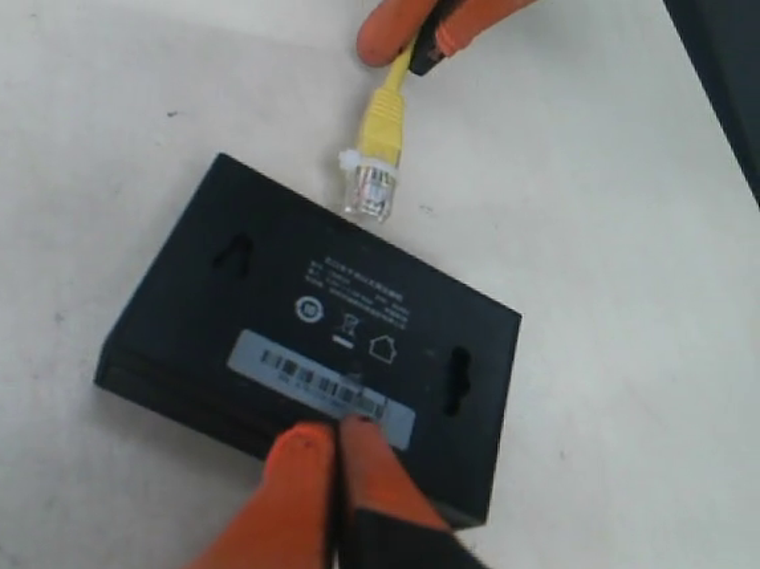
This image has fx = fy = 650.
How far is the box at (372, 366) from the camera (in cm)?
13.3
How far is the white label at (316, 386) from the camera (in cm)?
12.9
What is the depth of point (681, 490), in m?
0.181
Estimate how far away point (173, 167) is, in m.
0.162
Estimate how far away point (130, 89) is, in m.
0.167
